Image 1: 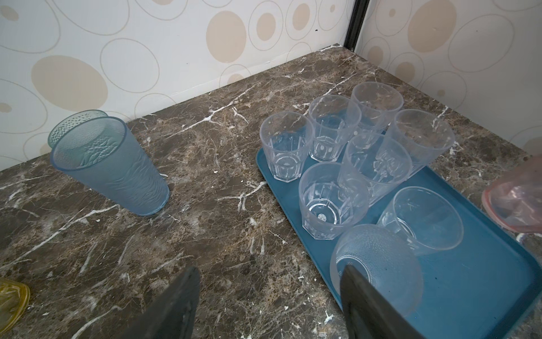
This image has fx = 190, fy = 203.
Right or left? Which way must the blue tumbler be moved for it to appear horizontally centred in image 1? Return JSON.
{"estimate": "right"}
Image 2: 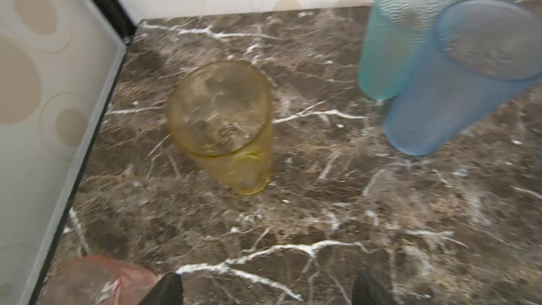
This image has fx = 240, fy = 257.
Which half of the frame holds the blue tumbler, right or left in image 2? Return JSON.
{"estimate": "right"}
